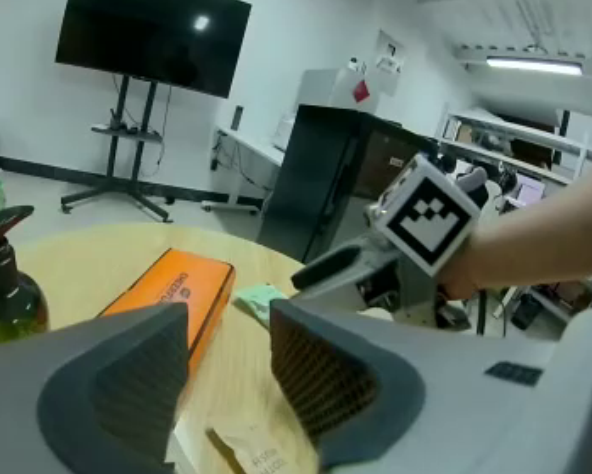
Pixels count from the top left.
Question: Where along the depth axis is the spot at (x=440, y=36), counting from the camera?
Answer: 4.42 metres

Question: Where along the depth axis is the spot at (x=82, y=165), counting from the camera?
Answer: 2.45 metres

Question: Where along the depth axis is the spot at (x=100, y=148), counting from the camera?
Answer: 2.48 metres

